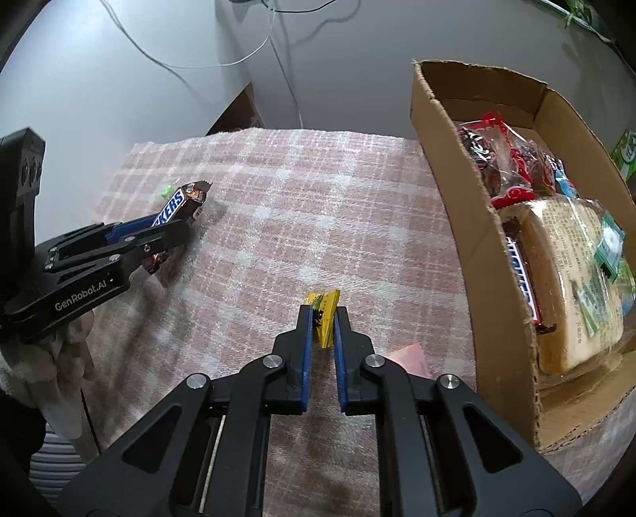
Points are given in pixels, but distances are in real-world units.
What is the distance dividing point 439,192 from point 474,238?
0.066 meters

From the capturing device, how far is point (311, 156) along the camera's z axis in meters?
0.194

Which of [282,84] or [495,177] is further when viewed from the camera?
[282,84]

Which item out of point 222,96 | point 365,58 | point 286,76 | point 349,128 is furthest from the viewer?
point 349,128

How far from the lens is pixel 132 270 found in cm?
11.1

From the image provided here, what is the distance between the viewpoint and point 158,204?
209 mm

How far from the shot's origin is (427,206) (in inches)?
6.18

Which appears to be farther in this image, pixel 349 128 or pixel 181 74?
pixel 349 128

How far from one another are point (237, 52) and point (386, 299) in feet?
2.227

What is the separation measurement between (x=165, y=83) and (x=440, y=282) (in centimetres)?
52.9

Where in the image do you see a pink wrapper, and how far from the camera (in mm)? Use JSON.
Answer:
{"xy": [411, 357], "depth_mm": 118}

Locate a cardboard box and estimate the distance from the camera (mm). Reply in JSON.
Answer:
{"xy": [456, 207], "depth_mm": 127}

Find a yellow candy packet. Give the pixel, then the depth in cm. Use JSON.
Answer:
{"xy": [324, 313], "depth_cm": 11.6}

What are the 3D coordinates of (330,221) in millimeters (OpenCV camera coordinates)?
(7, -20, 165)

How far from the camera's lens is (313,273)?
152mm

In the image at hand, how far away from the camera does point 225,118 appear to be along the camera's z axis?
0.632 m

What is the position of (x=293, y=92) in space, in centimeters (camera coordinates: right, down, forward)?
(-7.1, -43.3, 56.8)

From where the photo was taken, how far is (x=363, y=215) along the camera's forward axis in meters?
0.163

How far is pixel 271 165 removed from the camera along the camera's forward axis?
19.8cm

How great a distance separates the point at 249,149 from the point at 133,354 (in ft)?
0.700
